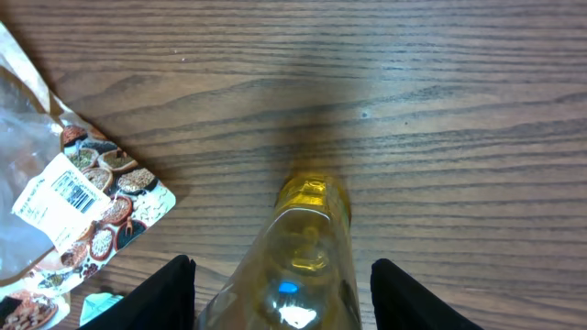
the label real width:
0.040 m.
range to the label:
0.167 m.
